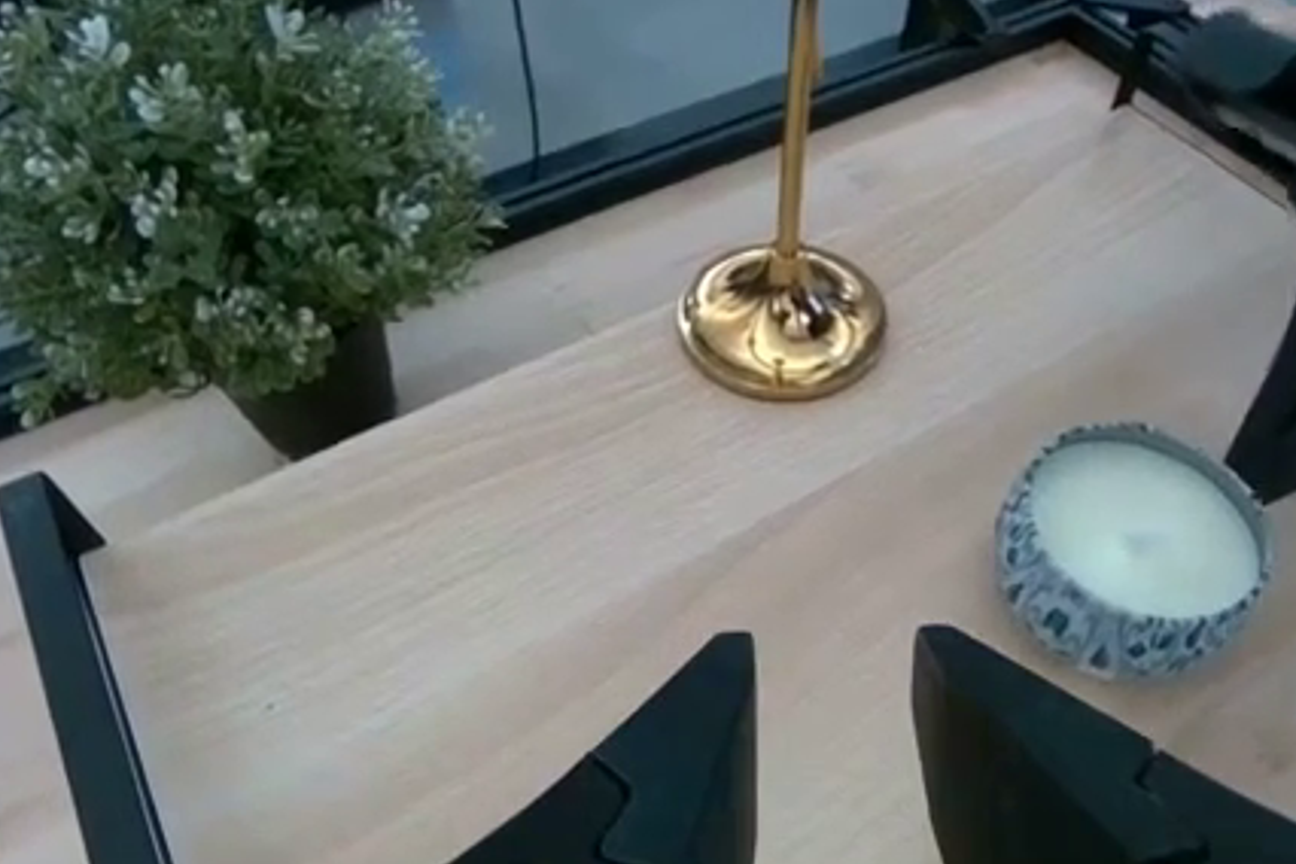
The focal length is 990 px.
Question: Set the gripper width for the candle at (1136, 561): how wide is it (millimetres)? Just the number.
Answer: 58

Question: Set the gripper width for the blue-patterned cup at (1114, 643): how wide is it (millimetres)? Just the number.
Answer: 58

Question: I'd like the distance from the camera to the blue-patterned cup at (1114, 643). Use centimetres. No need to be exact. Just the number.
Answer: 22

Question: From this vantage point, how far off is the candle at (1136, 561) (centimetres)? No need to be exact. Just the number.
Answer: 23

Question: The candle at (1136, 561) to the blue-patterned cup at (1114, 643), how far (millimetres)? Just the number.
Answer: 22

